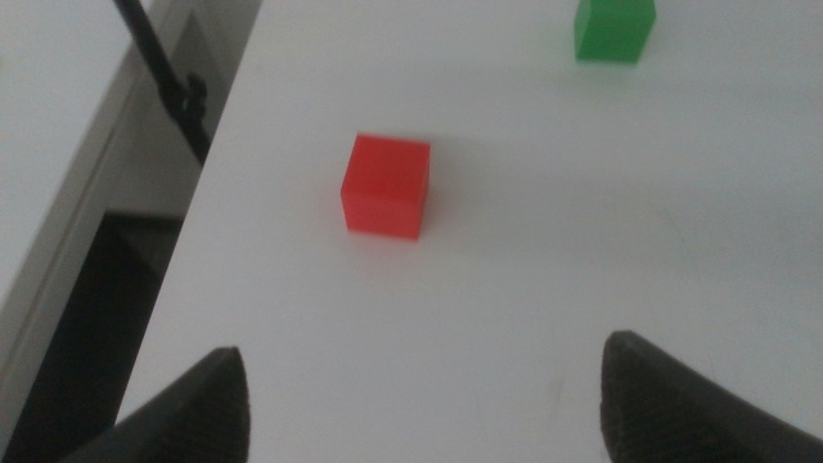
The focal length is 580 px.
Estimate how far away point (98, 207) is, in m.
0.460
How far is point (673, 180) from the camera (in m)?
0.414
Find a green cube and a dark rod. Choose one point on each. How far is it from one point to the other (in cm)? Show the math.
Green cube: pixel (612, 30), depth ≈ 45.0 cm
Dark rod: pixel (162, 64), depth ≈ 48.5 cm
Difference across the image ≈ 36.2 cm
Depth difference = 48.5 - 45.0 = 3.5 cm
Distance = √(difference across the image² + depth difference²) = √(36.2² + 3.5²) = 36.4 cm
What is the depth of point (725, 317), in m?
0.361
